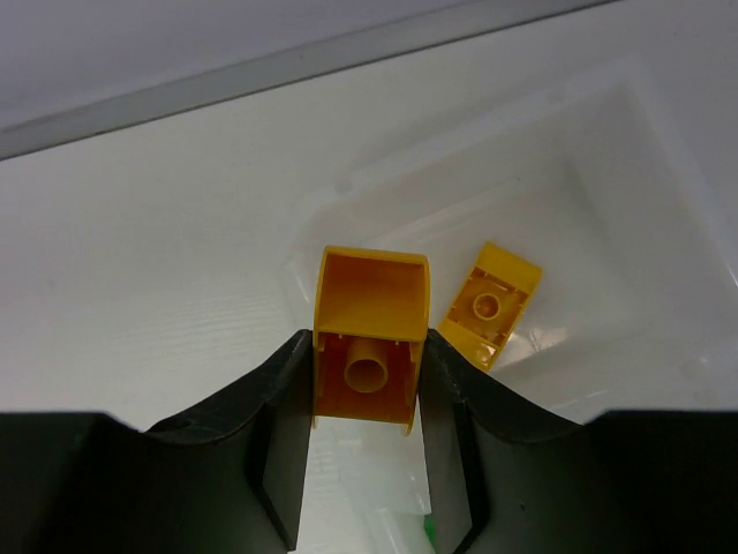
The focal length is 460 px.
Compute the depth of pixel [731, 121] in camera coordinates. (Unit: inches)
9.1in
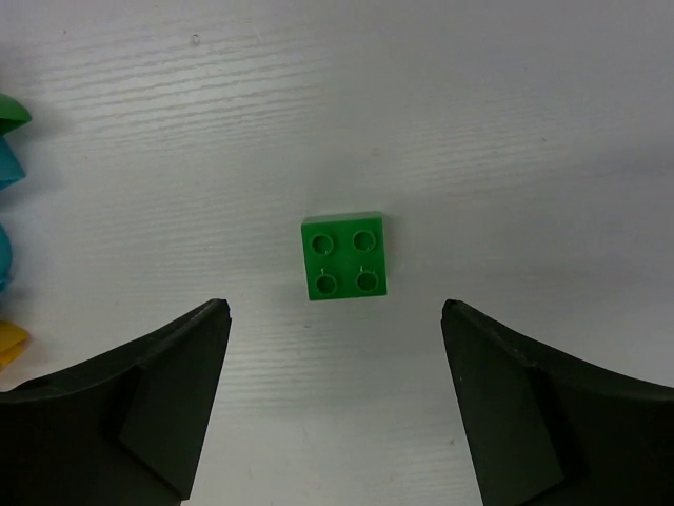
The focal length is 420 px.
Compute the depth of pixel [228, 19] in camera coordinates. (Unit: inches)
6.3in
